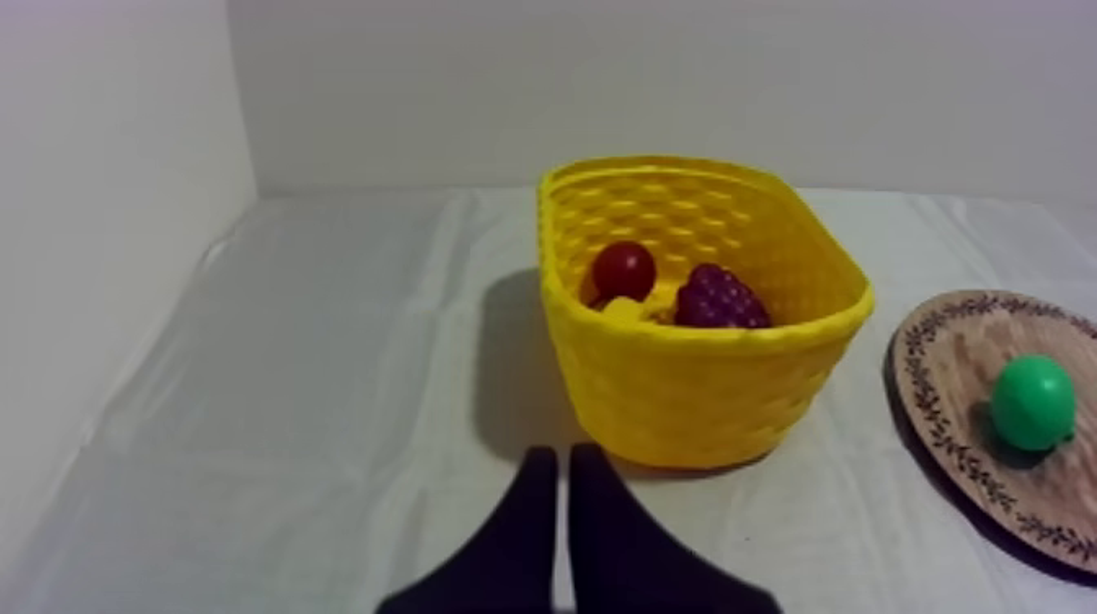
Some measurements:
If both were equally far from the lens, would the small red fruit at pixel column 622, row 270 block less of the view behind it than the basket at pixel column 691, row 395?
=> yes
If someone accidentally deleted half the image and the part of the wooden board at pixel column 977, row 327 vanished, which half went, left or right?
=> right
